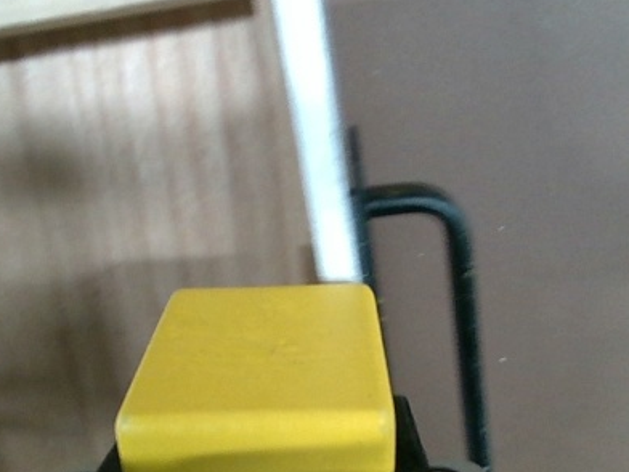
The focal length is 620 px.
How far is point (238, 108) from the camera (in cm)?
20.7
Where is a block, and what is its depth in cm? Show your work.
Location: (255, 429)
Edge pixels: (114, 432), (395, 432)
Span in the image = 395 − 114 = 281 px
True span ≈ 5.2 cm
Depth = focal length × true span ÷ span in the image = 620 × 5.2 ÷ 281 = 11.5 cm
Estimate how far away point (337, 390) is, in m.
0.121
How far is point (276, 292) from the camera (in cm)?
16.0
